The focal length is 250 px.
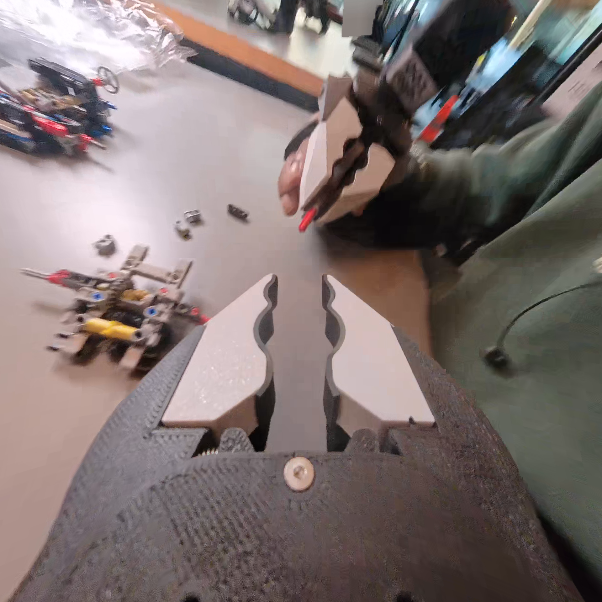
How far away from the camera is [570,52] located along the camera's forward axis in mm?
3860

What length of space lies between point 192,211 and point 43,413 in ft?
0.625

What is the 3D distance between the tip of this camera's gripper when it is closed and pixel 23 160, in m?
0.289

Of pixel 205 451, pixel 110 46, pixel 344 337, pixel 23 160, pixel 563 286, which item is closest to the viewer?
pixel 205 451

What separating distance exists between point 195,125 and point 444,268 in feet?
1.348

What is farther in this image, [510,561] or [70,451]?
[70,451]

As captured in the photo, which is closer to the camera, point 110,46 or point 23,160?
point 23,160

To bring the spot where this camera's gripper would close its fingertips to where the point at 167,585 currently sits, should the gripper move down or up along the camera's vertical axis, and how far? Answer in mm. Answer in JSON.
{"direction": "down", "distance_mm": 57}

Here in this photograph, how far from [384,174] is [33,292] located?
0.264m

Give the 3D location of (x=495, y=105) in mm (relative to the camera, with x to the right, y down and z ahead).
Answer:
(714, -719, 929)

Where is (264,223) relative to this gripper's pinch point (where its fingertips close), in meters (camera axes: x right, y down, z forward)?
(-0.042, -0.074, 0.134)

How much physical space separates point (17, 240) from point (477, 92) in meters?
4.471

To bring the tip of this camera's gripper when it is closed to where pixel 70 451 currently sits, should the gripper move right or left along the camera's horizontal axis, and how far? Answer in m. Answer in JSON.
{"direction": "left", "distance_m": 0.118}

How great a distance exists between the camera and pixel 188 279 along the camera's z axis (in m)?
0.212

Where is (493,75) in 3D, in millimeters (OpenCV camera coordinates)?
(2796, -3274, 3666)

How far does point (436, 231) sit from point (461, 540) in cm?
41.2

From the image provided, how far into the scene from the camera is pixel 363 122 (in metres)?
0.207

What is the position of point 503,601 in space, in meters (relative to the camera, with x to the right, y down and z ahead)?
(0.029, 0.044, 0.037)

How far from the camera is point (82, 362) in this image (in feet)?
0.503

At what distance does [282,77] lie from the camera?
1.673ft

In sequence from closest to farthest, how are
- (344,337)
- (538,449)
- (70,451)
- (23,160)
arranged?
(344,337) < (70,451) < (538,449) < (23,160)

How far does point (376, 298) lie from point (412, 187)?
17.6cm

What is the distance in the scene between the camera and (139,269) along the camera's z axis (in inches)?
7.03

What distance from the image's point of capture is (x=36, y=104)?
9.43 inches

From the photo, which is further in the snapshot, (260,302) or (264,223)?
(264,223)

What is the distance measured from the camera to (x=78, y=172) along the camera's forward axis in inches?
9.61

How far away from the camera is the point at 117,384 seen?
0.499 ft
